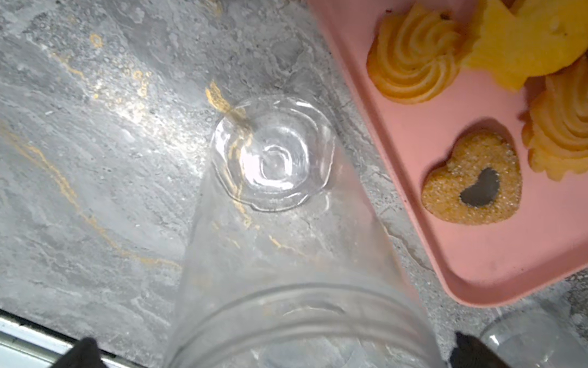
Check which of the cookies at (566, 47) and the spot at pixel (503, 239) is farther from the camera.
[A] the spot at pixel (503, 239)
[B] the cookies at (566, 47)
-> A
